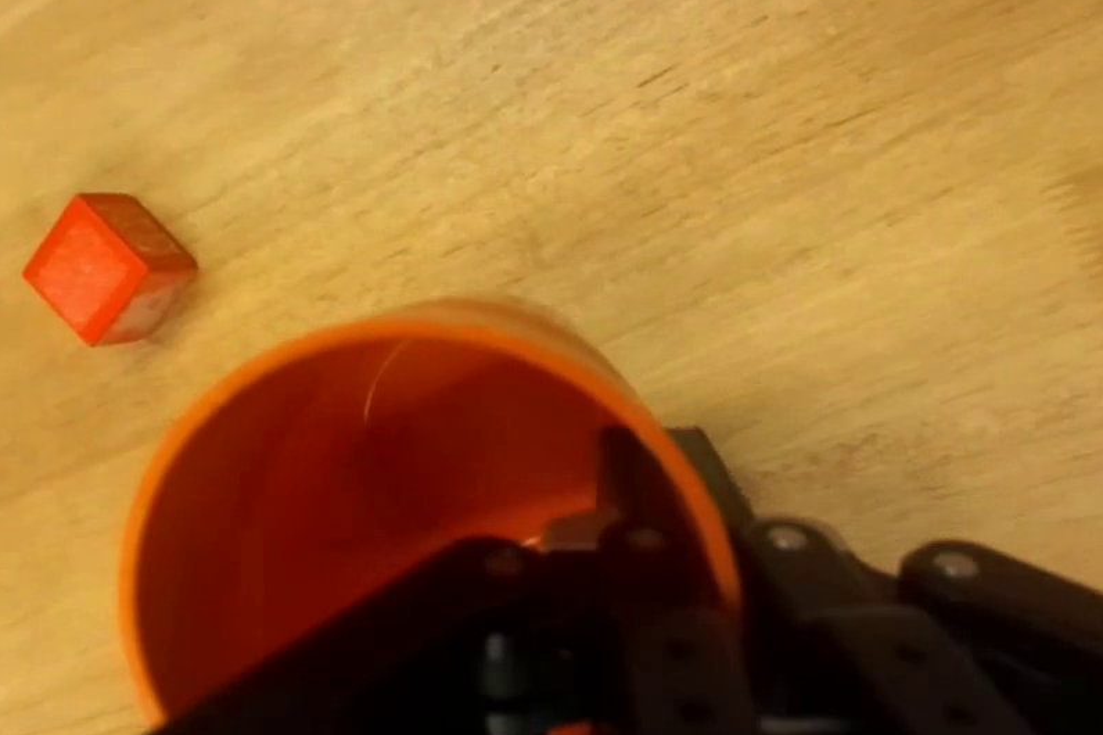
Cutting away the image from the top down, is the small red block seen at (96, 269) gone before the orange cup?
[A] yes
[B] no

A

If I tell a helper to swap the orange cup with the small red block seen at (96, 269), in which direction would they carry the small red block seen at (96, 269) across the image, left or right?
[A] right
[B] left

A

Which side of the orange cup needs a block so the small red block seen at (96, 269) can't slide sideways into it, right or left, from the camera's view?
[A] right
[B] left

B

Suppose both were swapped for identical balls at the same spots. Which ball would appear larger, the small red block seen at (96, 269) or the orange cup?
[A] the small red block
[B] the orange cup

B

